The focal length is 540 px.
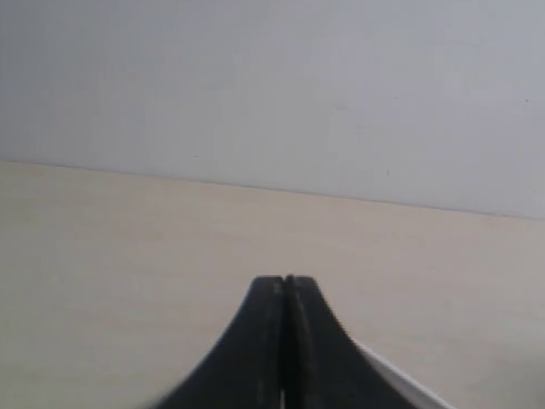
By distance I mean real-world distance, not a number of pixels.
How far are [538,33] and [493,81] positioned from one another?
0.074m

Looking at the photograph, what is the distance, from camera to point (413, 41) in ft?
2.079

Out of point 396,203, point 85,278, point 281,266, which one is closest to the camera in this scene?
point 85,278

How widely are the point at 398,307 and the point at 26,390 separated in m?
0.315

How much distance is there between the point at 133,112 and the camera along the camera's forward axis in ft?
2.155

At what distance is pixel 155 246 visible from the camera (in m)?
0.549

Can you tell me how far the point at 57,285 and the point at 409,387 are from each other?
0.300m

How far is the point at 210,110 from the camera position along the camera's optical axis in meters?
0.661

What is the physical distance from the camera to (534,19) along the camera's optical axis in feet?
2.067

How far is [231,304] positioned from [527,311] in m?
0.293

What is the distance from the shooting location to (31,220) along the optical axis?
1.840ft

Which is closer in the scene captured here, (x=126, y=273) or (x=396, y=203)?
(x=126, y=273)

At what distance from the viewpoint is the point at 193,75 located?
25.11 inches

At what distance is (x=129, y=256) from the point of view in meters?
0.526

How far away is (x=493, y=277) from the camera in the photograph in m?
0.589

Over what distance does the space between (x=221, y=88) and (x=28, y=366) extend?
0.376m

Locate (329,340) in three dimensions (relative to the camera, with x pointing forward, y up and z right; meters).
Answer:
(0.089, -0.022, 0.009)

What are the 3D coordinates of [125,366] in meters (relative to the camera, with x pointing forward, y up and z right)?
(0.400, -0.115, -0.105)

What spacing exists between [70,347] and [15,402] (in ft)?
0.183

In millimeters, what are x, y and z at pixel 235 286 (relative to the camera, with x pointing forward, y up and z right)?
(506, -75, -34)

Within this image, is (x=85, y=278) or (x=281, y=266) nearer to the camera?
(x=85, y=278)

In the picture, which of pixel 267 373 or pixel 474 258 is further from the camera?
pixel 474 258

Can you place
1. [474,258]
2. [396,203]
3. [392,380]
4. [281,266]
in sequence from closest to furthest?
[392,380], [281,266], [474,258], [396,203]
